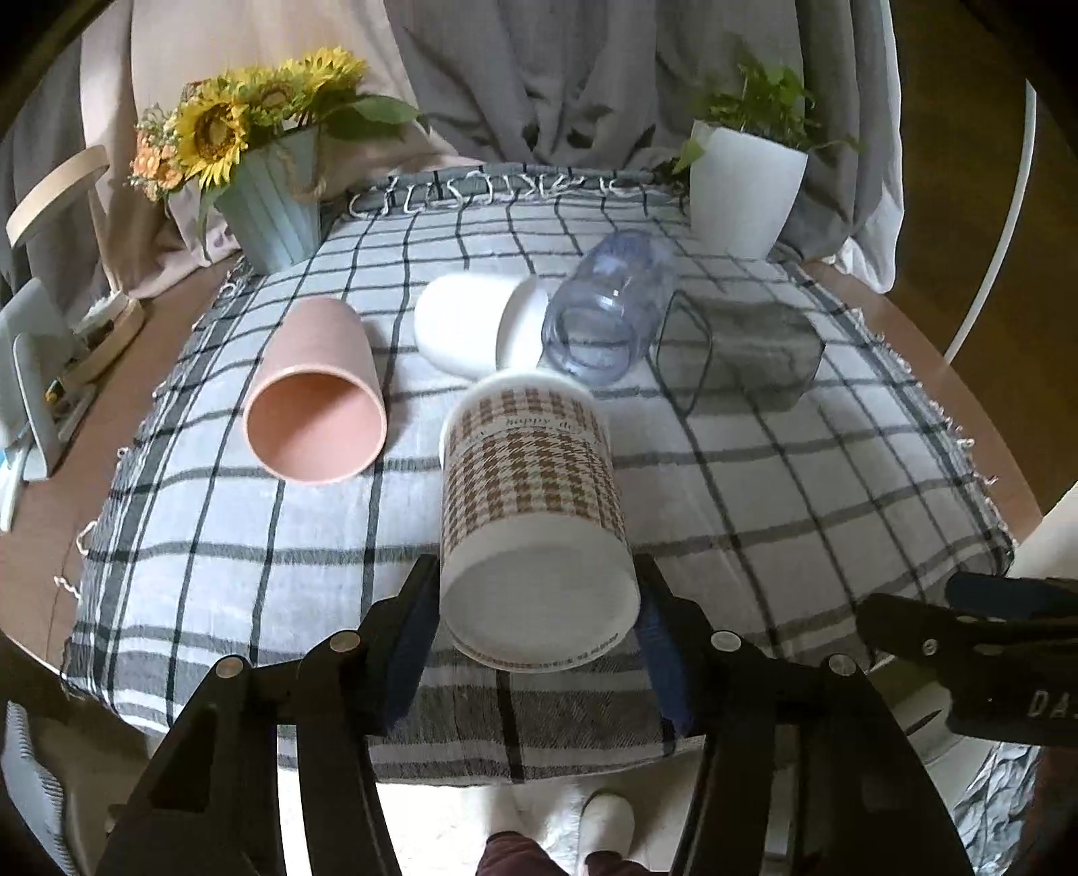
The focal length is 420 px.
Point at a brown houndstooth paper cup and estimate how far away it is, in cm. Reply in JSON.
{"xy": [540, 591], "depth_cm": 9.9}
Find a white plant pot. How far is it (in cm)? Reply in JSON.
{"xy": [746, 180], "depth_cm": 32.4}
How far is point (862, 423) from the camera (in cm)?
23.6
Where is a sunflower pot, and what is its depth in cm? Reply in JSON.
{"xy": [267, 205], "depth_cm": 31.2}
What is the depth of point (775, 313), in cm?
20.7
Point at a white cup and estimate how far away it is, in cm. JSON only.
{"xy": [477, 323], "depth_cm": 20.3}
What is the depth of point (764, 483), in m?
0.205
